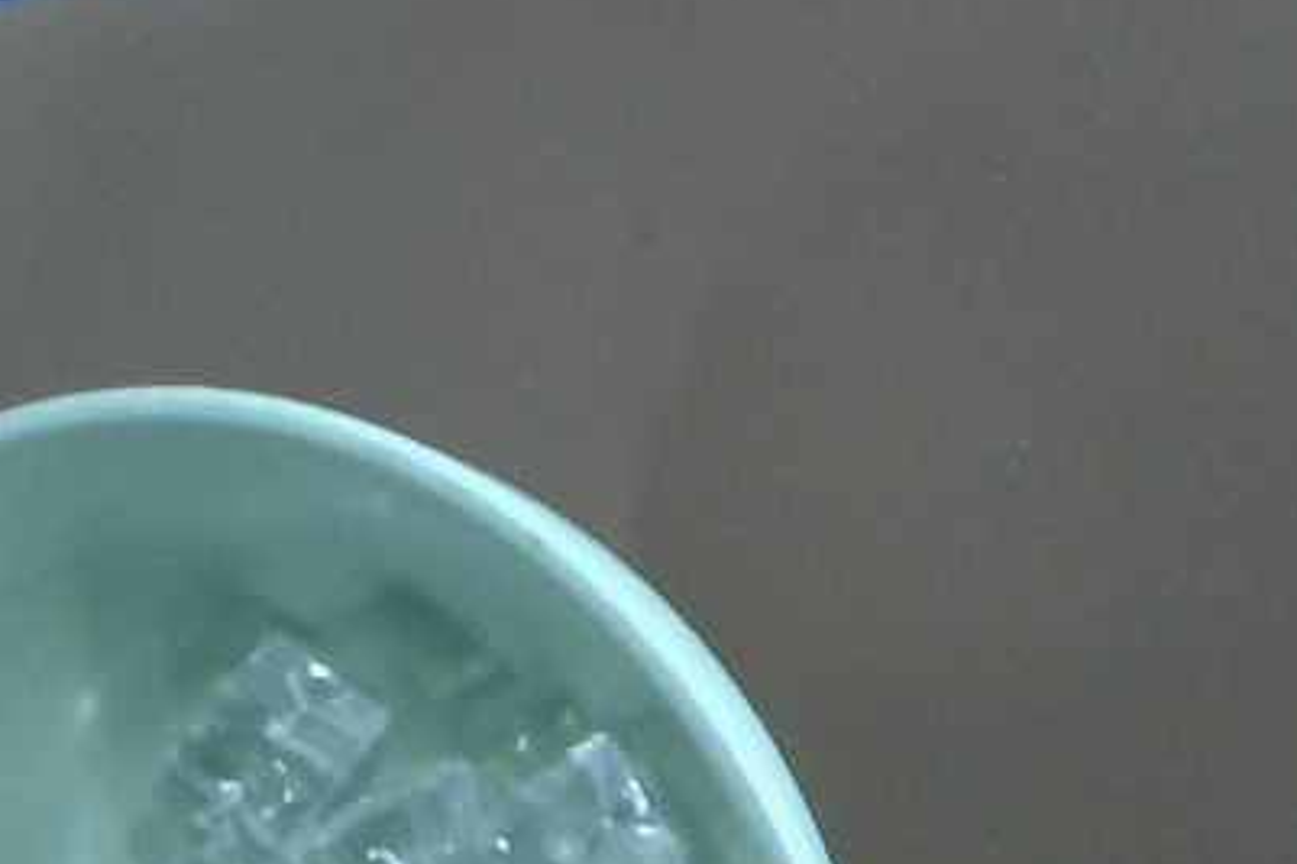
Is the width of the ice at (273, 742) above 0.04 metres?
No.
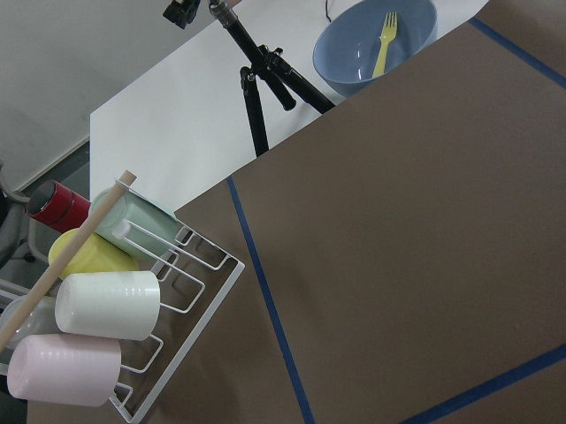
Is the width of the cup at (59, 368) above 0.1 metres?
No.
